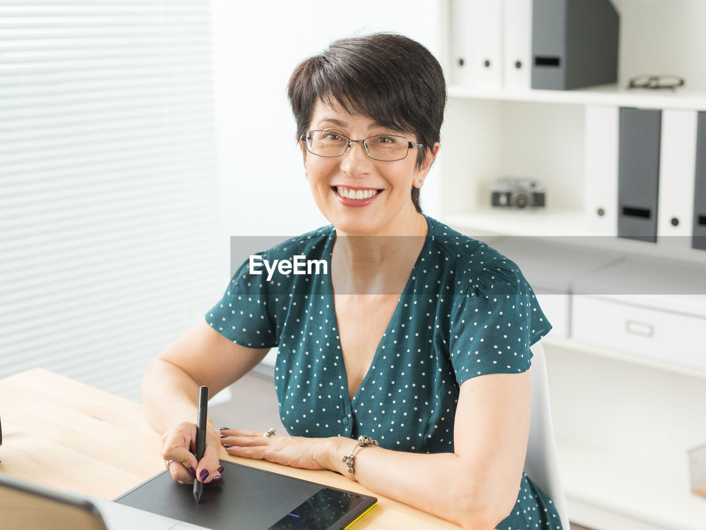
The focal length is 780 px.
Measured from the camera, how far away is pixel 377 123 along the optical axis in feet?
4.27

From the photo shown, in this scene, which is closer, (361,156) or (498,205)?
(361,156)

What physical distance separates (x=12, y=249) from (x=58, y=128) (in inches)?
17.5

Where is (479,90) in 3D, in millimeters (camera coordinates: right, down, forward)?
(363, -502, 2254)

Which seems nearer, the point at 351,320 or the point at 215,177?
the point at 351,320

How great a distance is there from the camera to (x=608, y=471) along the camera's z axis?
2.42 meters

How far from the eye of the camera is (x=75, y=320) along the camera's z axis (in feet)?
9.38

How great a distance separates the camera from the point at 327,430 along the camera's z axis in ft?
4.52

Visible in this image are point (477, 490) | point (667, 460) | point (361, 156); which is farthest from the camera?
point (667, 460)

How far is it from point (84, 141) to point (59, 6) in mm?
463

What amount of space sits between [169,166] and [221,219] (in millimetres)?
561

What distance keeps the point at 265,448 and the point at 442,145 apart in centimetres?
140

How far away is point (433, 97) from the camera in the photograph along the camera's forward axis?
4.42 feet

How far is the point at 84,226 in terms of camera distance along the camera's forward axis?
2.85 metres

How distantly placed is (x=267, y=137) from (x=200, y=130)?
1.01 ft

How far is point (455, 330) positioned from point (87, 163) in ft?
6.49

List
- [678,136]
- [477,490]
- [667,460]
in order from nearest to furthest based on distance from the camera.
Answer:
[477,490] < [678,136] < [667,460]

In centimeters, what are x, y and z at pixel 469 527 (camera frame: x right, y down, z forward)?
(16, 35, 106)

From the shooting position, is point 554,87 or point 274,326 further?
point 554,87

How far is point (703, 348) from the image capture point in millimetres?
1961

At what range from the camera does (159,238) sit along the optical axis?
10.2ft

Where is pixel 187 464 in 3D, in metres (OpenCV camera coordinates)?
(-0.24, 0.29, 1.14)

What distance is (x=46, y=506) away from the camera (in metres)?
0.49
